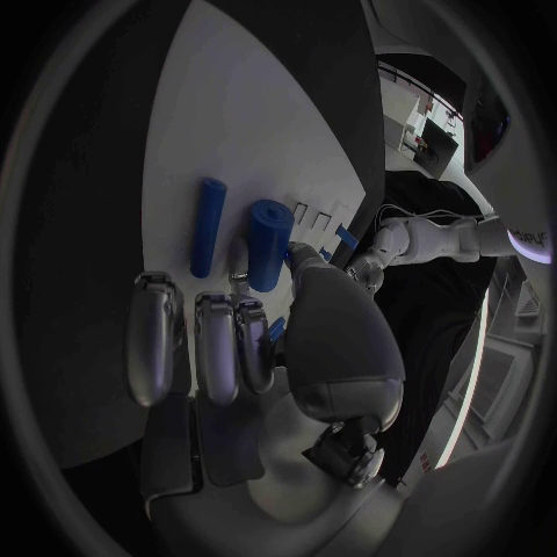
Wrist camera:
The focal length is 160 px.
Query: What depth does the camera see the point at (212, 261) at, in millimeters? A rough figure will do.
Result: Approx. 114 mm.
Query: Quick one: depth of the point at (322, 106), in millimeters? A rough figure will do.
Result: Approx. 96 mm.
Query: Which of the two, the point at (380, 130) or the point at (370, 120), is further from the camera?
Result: The point at (380, 130).
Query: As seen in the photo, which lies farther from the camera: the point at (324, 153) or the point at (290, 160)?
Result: The point at (324, 153).
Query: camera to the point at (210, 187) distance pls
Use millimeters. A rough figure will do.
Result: Approx. 70 mm.
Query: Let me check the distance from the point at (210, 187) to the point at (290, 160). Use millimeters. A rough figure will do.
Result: Approx. 71 mm.
